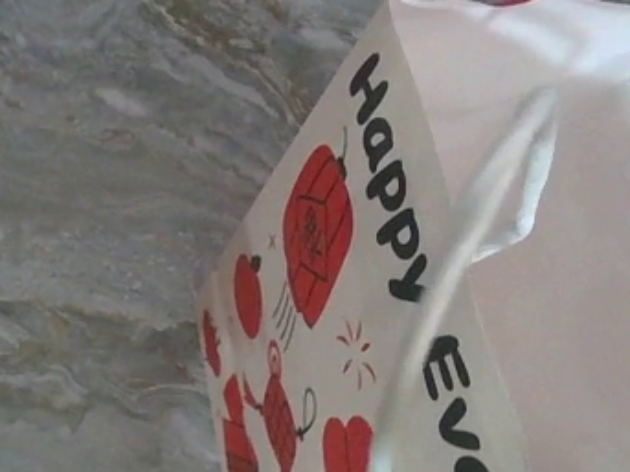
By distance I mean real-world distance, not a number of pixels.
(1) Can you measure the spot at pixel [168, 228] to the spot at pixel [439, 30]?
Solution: approximately 26 centimeters
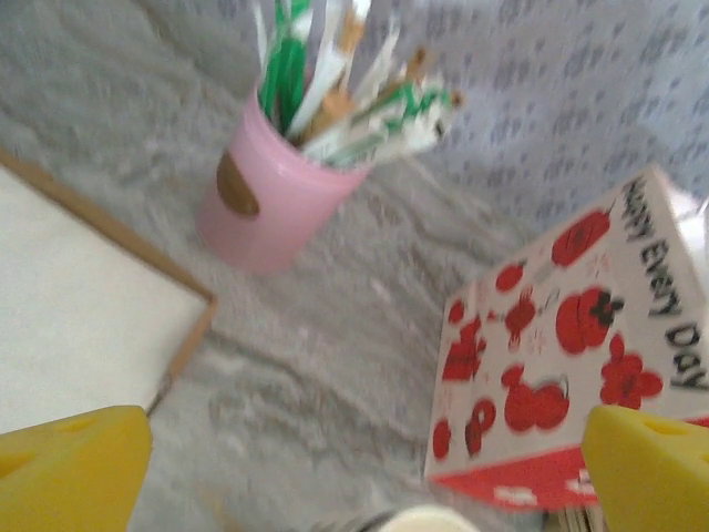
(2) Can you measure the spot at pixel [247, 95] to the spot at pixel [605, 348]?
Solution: approximately 46 centimeters
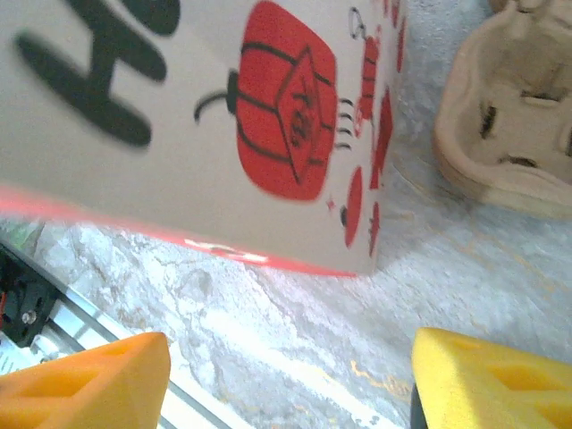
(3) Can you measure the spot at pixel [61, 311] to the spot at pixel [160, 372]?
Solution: approximately 35 centimeters
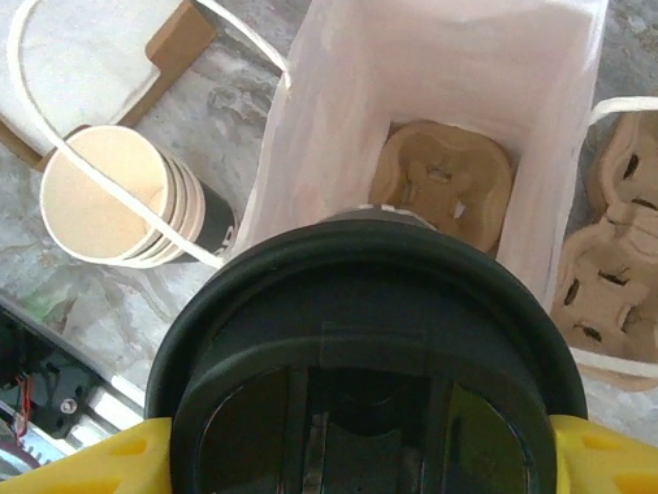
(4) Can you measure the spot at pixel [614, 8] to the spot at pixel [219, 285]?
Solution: approximately 49 centimeters
